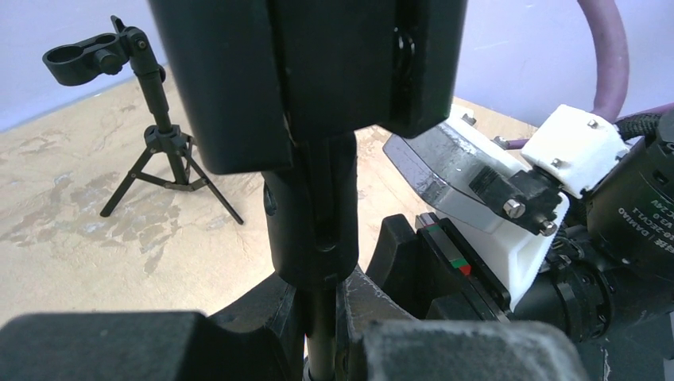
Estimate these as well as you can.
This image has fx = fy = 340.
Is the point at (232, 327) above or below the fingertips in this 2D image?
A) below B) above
A
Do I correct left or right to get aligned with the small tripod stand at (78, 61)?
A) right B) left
B
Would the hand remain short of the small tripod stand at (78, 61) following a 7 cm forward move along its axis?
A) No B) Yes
B
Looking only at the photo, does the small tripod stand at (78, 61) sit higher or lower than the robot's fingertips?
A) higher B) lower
A
